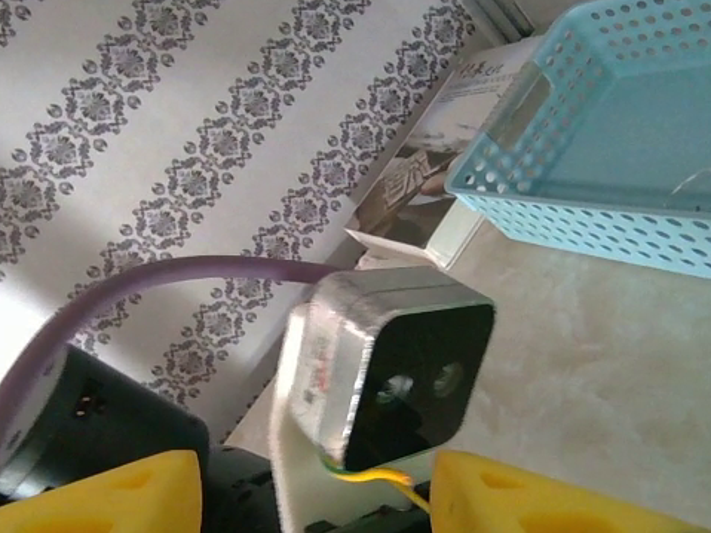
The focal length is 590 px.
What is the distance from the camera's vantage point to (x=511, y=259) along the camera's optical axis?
520 mm

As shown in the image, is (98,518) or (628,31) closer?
(98,518)

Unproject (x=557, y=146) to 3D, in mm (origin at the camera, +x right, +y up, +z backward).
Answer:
(183, 109, -542)

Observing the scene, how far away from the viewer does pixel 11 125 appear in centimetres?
57.3

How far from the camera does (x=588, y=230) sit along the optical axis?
40.8 centimetres

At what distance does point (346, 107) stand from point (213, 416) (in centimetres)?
42.9

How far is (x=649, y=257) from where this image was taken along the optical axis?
0.396 meters

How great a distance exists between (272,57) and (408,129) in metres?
0.206

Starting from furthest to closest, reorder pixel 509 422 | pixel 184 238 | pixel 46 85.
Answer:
pixel 184 238 → pixel 46 85 → pixel 509 422

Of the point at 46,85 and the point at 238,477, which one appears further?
the point at 46,85

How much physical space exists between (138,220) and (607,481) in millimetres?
527

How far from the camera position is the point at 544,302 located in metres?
0.466

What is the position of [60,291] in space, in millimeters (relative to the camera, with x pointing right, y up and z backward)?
(-331, -28, -630)

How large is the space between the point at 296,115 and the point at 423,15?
0.214 metres

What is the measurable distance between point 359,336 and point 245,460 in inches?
4.85

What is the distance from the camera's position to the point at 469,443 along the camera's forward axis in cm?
43.5

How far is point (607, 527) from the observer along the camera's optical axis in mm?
71

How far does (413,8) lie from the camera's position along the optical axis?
2.424ft

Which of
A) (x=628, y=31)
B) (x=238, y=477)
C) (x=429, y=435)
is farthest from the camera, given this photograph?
(x=628, y=31)

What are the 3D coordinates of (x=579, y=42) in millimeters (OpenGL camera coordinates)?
(201, 201, -534)

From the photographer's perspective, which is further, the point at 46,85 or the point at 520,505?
the point at 46,85

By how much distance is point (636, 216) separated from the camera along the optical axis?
0.350m
